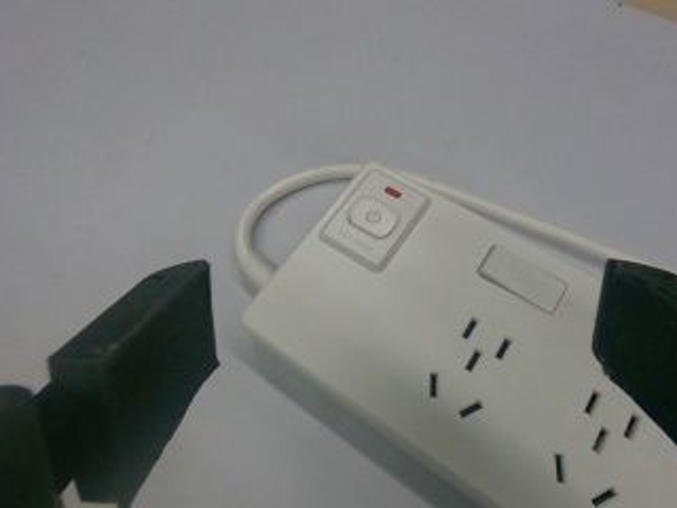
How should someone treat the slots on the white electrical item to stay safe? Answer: Keep fingers and metal objects out.
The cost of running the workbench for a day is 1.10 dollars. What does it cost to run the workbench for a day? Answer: 1.10 dollars
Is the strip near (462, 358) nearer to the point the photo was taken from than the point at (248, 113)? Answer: Yes
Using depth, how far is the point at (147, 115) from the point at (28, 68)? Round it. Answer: Best guess: 4 inches.
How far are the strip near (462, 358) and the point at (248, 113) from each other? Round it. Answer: About 7 inches apart.
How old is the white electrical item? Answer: Can't tell from the photo.
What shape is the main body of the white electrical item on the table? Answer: It is a long, flat rectangular block.
